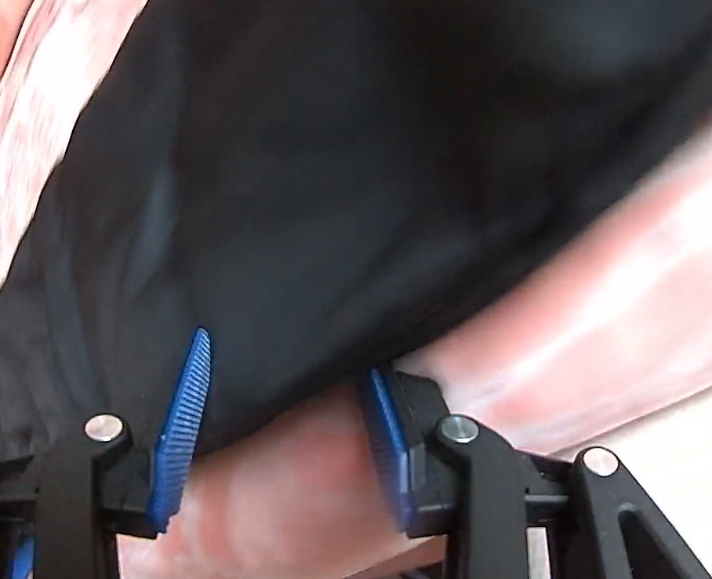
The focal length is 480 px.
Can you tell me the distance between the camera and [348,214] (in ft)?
0.39

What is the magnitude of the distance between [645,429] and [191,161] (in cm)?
16.3

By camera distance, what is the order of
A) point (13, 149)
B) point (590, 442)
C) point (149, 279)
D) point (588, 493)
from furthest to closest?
point (13, 149) → point (149, 279) → point (590, 442) → point (588, 493)

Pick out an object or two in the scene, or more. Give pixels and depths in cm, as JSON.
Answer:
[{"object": "pants", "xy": [397, 84], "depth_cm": 11.0}]

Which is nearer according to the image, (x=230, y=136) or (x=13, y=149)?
(x=230, y=136)

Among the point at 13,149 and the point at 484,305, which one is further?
the point at 13,149

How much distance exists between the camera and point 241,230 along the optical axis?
0.14 metres

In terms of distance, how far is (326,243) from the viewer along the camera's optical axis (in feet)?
0.40

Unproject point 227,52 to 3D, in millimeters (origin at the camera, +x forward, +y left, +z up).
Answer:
(147, 43, 82)

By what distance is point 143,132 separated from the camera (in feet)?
0.59

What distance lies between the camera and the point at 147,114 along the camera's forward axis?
17.9 cm

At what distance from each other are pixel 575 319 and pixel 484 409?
0.03 meters

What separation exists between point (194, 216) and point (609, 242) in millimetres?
128

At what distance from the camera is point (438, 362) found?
112 mm

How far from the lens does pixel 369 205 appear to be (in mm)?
117

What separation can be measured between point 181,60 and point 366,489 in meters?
0.17

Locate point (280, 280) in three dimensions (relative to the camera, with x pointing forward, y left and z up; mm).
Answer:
(131, 21, 2)

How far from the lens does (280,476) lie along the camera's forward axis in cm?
15.3
